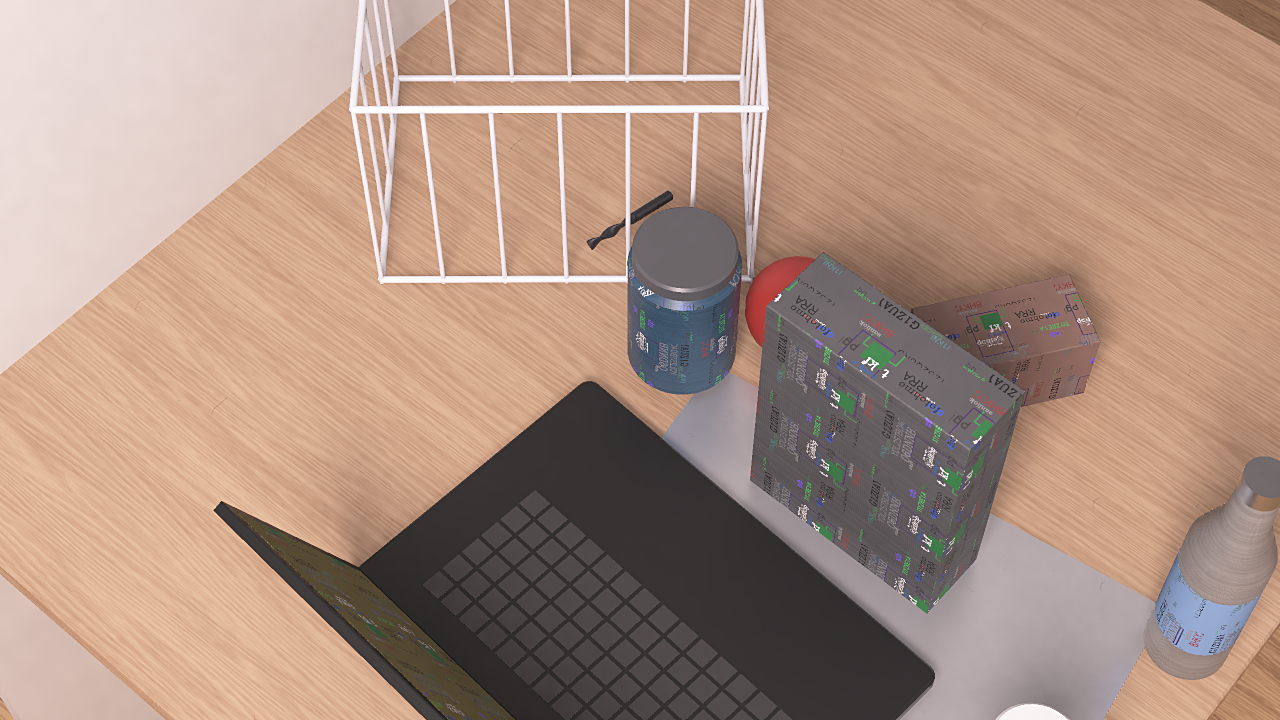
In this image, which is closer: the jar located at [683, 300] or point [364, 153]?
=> jar located at [683, 300]
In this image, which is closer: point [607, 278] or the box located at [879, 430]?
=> box located at [879, 430]
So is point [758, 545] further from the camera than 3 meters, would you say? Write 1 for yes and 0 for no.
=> 0
